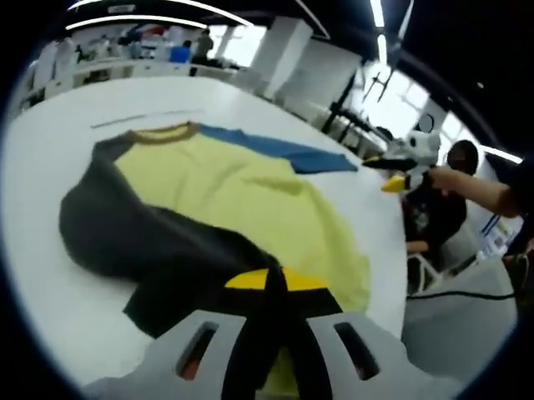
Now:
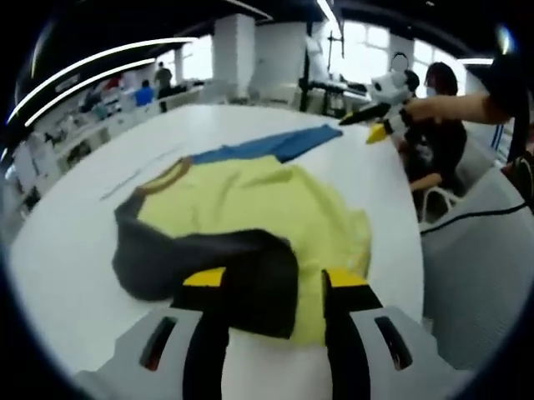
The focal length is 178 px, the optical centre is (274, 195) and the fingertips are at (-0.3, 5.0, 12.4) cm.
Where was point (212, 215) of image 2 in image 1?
[198, 197]
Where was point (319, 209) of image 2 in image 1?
[323, 239]
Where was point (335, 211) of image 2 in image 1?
[342, 248]
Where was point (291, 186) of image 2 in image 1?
[298, 202]
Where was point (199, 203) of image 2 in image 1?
[189, 177]
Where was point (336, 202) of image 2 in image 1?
[347, 239]
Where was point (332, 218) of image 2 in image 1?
[335, 255]
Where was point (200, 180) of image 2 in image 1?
[201, 153]
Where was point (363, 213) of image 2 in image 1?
[367, 260]
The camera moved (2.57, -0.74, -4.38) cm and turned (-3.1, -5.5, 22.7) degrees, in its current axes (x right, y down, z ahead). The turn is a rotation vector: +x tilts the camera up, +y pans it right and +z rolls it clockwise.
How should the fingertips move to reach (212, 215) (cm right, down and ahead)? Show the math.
Match in image 1: (198, 197)
Lens distortion: small
Without the rotation = (198, 197) rotated by (3.1, 5.5, -22.7) degrees = (222, 213)
Parallax in x = 222 - 212 = 10 px
Pixels from centre = 222 - 274 = -52 px
Depth = (focal length * move right - pixels from centre * move ahead) / parallax = (178 * 2.57 - (-52) * (-4.38)) / 10 = (457.46 - 227.76) / 10 = 229.7 / 10 = 23.0 cm
Right of the camera: about -8.4 cm
Down from the camera: about 2.7 cm
Offset = (right, down, depth) - fingertips = (-8.4, 2.7, 23.0) - (-0.3, 5.0, 12.4) = (-8.1, -2.3, 10.6) cm
If I closed now, would that point be between the fingertips? no
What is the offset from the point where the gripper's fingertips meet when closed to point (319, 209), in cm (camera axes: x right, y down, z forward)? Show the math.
Match in image 1: (323, 239)
Lens distortion: small
Without the rotation = (323, 239) rotated by (3.1, 5.5, -22.7) degrees = (353, 204)
Parallax in x = 353 - 319 = 34 px
Pixels from centre = 353 - 274 = 79 px
Depth = (focal length * move right - pixels from centre * move ahead) / parallax = (178 * 2.57 - 79 * (-4.38)) / 34 = (457.46 - (-346.02)) / 34 = 803.48 / 34 = 23.6 cm
Right of the camera = (x - centre x) * depth / focal length = (319 - 274) * 23.6 / 178 = 6.0 cm
Down from the camera = (y - centre y) * depth / focal length = (209 - 195) * 23.6 / 178 = 1.9 cm
Offset = (right, down, depth) - fingertips = (6.0, 1.9, 23.6) - (-0.3, 5.0, 12.4) = (6.3, -3.1, 11.2) cm
If I closed now, would that point be between the fingertips? no
